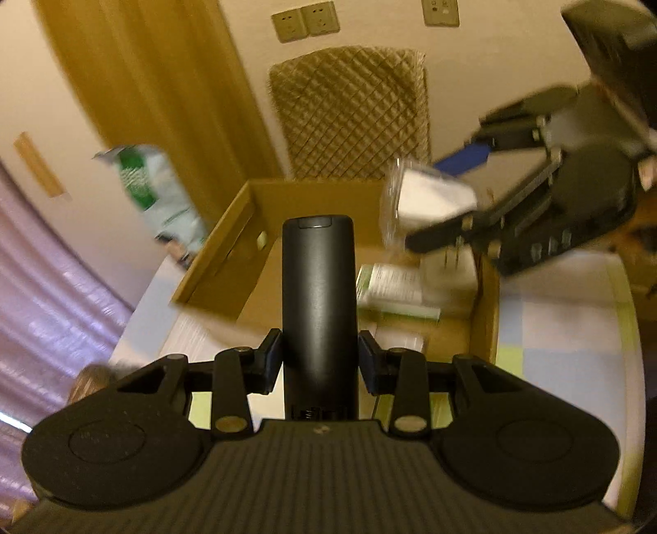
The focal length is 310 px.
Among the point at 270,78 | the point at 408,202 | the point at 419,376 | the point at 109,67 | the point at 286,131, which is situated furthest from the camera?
the point at 286,131

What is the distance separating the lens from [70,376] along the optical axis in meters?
0.961

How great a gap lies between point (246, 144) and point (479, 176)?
2.299 feet

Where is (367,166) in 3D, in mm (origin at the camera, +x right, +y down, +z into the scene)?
(126, -264, 809)

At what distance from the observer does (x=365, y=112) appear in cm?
70.0

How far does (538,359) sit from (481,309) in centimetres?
12.4

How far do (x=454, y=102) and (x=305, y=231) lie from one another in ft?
2.413

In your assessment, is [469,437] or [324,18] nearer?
[469,437]

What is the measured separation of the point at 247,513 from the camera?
0.114ft

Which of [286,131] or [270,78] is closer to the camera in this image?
[270,78]

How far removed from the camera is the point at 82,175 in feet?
1.683

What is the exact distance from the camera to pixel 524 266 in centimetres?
11.1

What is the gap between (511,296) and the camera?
1.143 ft

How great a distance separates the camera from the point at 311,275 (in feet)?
0.490

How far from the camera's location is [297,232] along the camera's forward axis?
0.158m

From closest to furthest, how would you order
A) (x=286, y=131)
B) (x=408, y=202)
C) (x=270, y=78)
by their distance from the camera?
(x=408, y=202) < (x=270, y=78) < (x=286, y=131)

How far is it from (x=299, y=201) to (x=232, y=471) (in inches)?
15.67

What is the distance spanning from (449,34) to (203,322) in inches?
30.13

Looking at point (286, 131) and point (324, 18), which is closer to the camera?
point (324, 18)

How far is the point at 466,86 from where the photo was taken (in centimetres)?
61.6

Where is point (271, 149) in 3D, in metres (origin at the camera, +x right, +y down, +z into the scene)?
(-0.164, -0.367, 0.941)

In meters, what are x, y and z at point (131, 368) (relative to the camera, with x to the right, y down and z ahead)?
(-0.300, 0.166, 0.394)

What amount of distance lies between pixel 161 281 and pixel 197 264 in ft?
0.803
